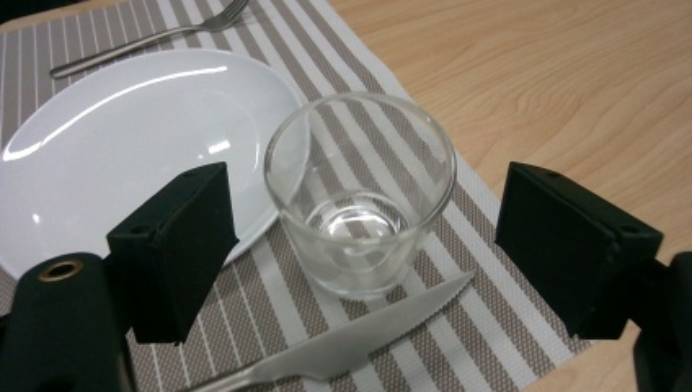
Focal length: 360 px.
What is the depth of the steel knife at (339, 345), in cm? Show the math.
Physical size ≈ 2.0 cm
Opposite edges: (333, 330), (349, 369)
Apparent size = √((349 − 333)² + (369 − 330)²) = 42 px
Depth = focal length × physical size ÷ apparent size = 360 × 2.0 ÷ 42 = 17.1 cm
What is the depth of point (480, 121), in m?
0.261
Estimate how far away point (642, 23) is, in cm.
32.0
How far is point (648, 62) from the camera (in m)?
0.292
